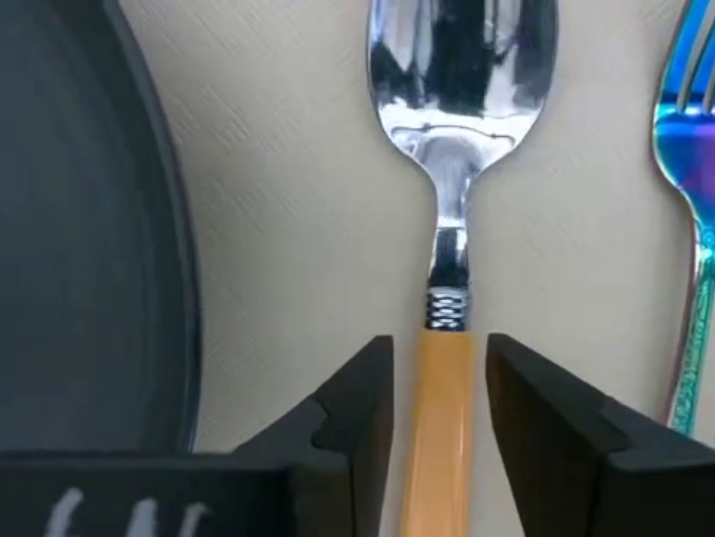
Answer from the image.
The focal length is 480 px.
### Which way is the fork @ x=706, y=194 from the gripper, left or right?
Right

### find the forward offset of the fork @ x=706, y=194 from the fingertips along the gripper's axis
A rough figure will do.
About 0.02 meters

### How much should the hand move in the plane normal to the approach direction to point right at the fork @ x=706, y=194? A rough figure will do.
0.07 meters right, 0.03 meters up

